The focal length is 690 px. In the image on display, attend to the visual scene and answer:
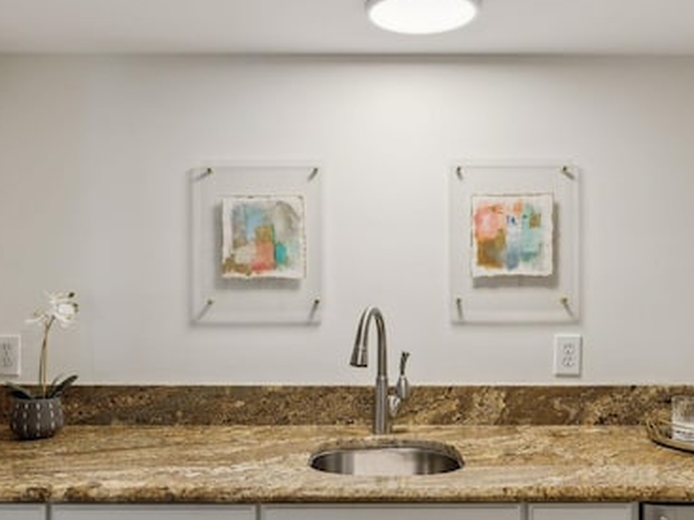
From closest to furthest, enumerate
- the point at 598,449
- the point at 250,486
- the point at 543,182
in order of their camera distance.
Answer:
the point at 250,486 < the point at 598,449 < the point at 543,182

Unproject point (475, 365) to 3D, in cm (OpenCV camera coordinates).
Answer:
(40, 33, 213)

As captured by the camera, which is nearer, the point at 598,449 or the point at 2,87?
the point at 598,449

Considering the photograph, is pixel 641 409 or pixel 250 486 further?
pixel 641 409

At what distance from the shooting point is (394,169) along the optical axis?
2.16 metres

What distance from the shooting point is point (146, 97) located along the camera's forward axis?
2.18 meters

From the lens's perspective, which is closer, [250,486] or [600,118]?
[250,486]

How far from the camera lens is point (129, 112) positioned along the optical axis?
2185 millimetres

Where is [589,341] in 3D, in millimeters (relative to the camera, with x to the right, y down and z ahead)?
(751, 253, 2114)

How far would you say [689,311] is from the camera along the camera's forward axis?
211 centimetres

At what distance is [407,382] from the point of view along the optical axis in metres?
2.03

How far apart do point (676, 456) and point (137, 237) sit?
1655 mm

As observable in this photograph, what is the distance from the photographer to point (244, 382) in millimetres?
2142

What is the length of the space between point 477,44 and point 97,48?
44.5 inches

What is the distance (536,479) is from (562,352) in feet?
2.15

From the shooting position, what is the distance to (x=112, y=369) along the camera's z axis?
2.16 metres

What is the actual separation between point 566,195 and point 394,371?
76 cm

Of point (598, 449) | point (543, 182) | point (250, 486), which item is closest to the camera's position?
point (250, 486)

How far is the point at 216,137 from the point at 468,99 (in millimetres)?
784

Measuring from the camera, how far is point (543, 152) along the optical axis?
84.4 inches

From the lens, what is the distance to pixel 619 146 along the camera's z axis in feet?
7.03

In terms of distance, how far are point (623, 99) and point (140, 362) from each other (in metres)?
1.70

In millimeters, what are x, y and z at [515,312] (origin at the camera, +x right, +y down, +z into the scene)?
(522, 166, 2124)
